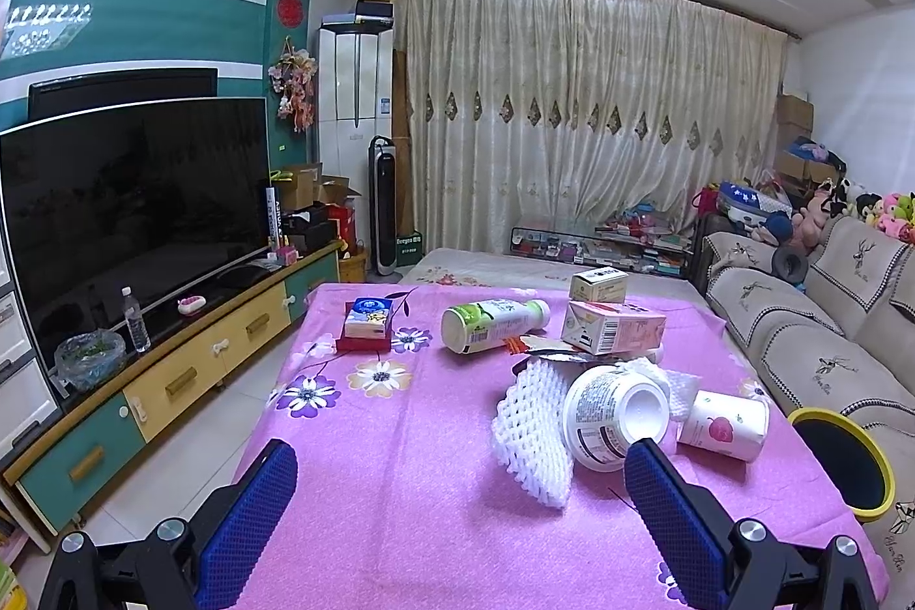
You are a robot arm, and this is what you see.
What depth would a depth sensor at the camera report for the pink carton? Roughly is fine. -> about 347 mm
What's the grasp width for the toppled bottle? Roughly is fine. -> about 56 mm
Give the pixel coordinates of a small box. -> (598, 285)
